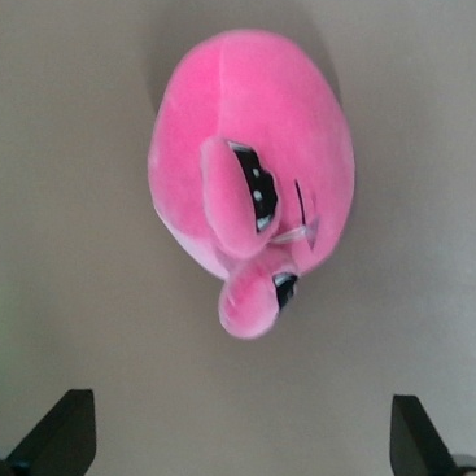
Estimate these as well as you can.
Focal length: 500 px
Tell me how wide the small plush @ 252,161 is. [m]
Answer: 0.136 m.
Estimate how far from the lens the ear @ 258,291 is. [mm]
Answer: 283 mm.
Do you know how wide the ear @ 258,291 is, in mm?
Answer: 34 mm.
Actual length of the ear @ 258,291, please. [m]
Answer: 0.058 m.
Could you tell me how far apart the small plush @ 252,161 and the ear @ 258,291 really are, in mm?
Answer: 73 mm.
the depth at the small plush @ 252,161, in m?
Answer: 0.262 m.
